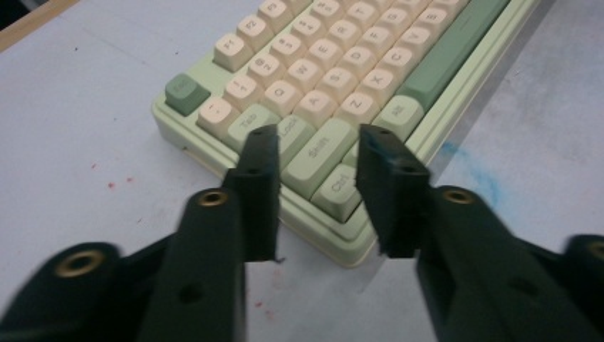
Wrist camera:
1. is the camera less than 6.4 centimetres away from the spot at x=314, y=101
No.
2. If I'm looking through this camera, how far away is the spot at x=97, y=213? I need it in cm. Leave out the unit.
17.9
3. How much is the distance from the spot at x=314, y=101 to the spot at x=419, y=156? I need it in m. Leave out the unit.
0.057
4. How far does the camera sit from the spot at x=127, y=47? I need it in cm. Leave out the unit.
26.1
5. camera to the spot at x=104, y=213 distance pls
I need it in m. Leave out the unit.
0.178
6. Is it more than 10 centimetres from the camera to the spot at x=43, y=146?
Yes.
